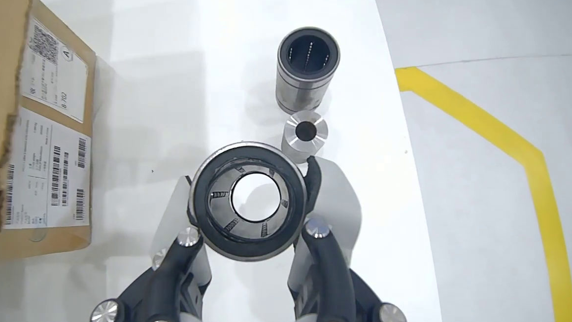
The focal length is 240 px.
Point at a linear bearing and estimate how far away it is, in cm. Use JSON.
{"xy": [305, 74], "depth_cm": 18.9}
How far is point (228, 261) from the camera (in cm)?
24.1
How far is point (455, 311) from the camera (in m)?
0.725
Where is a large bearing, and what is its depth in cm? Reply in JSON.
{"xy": [217, 223], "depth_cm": 10.0}
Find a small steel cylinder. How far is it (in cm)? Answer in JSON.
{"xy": [305, 134], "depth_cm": 20.4}
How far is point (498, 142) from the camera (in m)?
0.793
